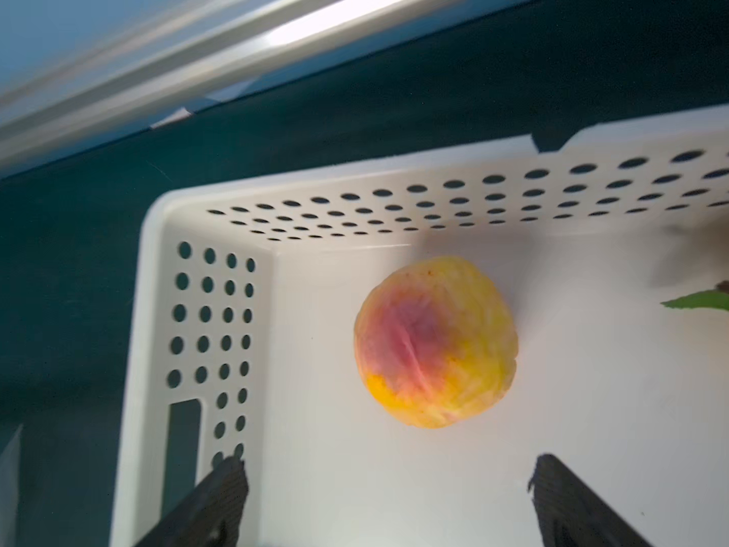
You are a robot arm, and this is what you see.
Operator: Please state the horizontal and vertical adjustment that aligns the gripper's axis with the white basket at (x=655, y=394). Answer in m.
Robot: Right: 0.123 m, then down: 0.023 m.
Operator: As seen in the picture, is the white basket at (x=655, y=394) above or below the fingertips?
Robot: Above.
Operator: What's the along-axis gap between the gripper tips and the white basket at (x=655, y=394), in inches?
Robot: ~2.3 in.
